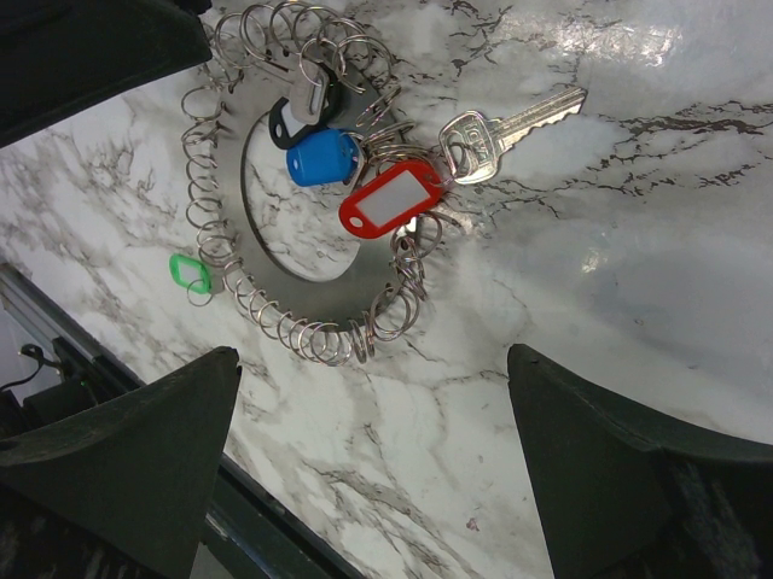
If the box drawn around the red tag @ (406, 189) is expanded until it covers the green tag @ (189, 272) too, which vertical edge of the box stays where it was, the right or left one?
right
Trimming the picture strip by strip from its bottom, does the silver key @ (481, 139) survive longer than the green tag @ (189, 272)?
yes
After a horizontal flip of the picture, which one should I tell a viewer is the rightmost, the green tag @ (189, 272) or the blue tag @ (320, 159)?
the green tag
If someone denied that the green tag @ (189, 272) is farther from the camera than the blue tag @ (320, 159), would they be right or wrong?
wrong
